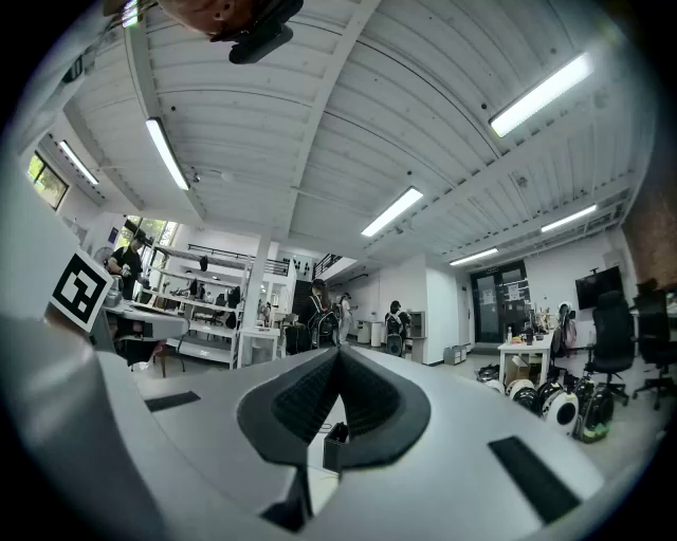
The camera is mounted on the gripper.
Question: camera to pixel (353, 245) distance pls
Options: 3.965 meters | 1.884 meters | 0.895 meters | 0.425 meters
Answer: 3.965 meters

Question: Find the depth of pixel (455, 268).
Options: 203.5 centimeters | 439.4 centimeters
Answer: 439.4 centimeters

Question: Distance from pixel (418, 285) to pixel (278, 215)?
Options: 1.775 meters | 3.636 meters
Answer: 3.636 meters

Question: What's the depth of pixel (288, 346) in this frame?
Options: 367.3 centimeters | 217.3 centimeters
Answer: 217.3 centimeters

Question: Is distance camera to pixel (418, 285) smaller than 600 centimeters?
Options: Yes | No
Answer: Yes

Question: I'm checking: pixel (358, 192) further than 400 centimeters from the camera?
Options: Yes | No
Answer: No

